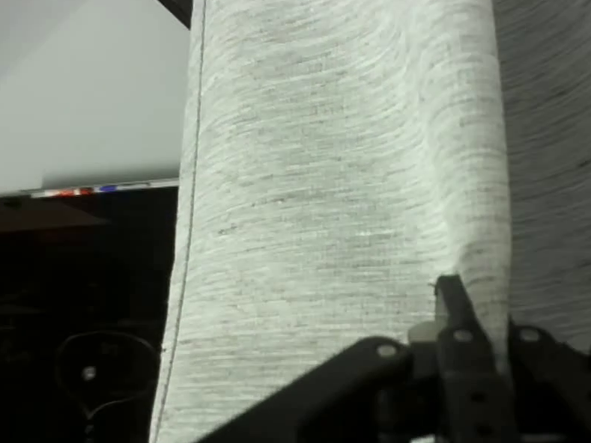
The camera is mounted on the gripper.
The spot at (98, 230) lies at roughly 1.64 m from the camera.
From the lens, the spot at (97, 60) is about 1.90 m away.
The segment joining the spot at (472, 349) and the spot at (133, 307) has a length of 1.49 m.
